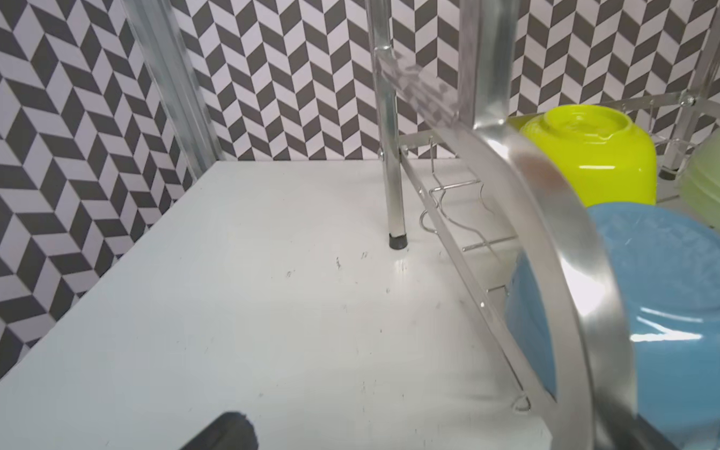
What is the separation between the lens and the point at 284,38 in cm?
42.7

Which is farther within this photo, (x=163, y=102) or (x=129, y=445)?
(x=163, y=102)

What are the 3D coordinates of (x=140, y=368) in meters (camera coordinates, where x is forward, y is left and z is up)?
(0.262, 0.147, -0.090)

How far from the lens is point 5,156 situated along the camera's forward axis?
30.2 cm

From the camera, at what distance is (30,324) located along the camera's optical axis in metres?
0.319

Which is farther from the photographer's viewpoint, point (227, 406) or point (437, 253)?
point (437, 253)

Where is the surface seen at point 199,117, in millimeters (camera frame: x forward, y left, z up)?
(476, 203, 130)

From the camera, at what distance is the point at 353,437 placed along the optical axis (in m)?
0.206

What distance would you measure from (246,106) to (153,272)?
23.5 cm

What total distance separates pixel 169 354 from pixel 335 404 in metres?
0.128

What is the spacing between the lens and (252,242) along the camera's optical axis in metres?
0.354

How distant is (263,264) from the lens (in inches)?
12.87

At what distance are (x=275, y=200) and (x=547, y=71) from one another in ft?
1.169

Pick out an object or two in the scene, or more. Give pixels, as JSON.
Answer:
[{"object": "metal wire dish rack", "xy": [486, 38]}]

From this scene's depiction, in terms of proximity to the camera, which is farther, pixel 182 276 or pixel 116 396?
pixel 182 276

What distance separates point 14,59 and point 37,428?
0.856 ft

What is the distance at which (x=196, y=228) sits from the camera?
0.387m

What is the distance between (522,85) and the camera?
1.399ft
